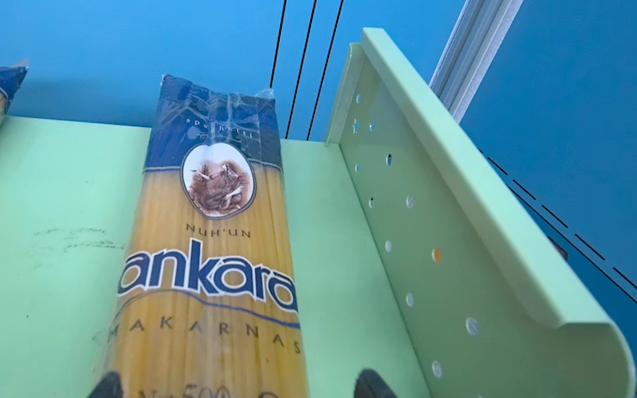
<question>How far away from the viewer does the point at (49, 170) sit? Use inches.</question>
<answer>8.0 in.</answer>
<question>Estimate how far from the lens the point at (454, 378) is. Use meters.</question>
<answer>0.167 m.</answer>
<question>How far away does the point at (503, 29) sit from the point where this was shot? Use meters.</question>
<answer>0.539 m.</answer>
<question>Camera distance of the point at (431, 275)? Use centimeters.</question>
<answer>18.2 cm.</answer>
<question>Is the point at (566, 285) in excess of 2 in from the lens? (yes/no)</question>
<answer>Yes.</answer>
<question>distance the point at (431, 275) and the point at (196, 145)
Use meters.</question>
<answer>0.127 m.</answer>
